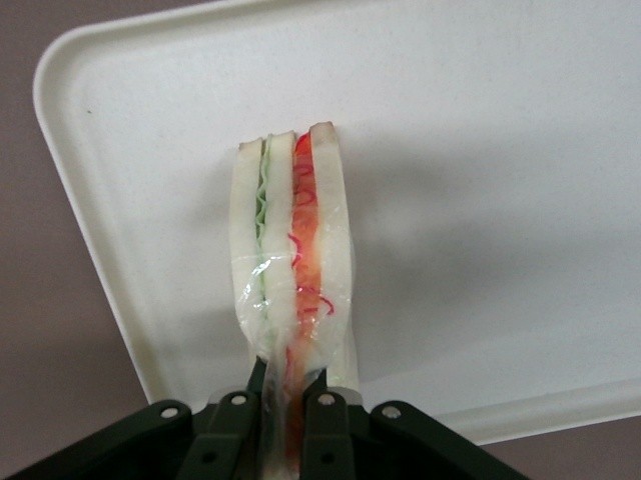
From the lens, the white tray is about eight inches away.
